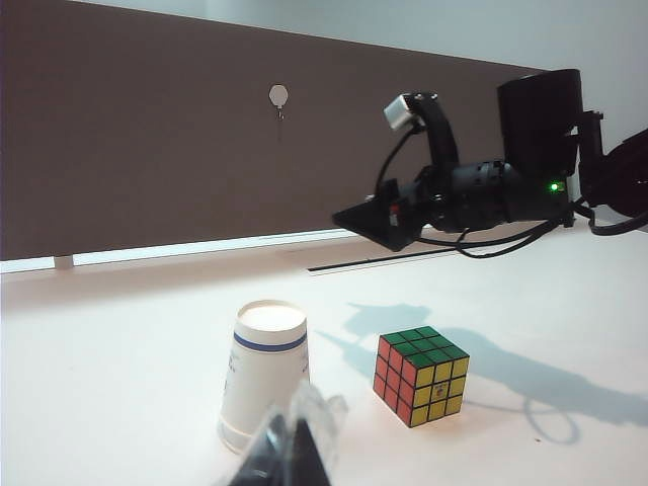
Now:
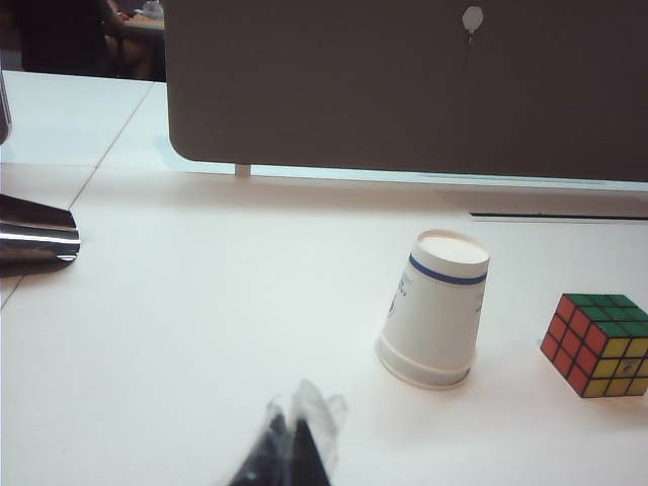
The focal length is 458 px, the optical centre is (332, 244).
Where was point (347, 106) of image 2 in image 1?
[172, 184]
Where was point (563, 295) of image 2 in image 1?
[380, 336]
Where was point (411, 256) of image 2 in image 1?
[235, 333]
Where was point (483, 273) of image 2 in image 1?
[302, 335]
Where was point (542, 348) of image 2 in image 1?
[374, 389]
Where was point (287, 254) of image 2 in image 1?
[118, 348]
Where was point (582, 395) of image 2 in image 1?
[410, 425]
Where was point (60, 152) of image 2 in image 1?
out of view
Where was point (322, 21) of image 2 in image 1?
[131, 107]
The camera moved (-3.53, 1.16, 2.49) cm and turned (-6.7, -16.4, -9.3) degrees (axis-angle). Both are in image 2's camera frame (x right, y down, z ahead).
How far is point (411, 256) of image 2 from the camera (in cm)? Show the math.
In image 1: (235, 333)
Lens distortion: small
With the camera's turn undone = (235, 333) rotated by (6.7, 16.4, 9.3) degrees = (359, 271)
Parallax in x = 359 - 411 = -52 px
Pixels from centre = 359 - 332 = 27 px
Depth = (focal length × move right - pixels from centre × move ahead) / parallax = (458 × (-3.53) - 27 × 2.49) / (-52) = (-1616.74 - 67.23) / (-52) = -1683.97 / (-52) = 32.4 cm
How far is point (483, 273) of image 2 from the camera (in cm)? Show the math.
In image 1: (302, 335)
Lens distortion: small
With the camera's turn undone = (302, 335) rotated by (6.7, 16.4, 9.3) degrees = (424, 286)
Parallax in x = 424 - 483 = -59 px
Pixels from centre = 424 - 332 = 92 px
Depth = (focal length × move right - pixels from centre × move ahead) / parallax = (458 × (-3.53) - 92 × 2.49) / (-59) = (-1616.74 - 229.08) / (-59) = -1845.82 / (-59) = 31.3 cm
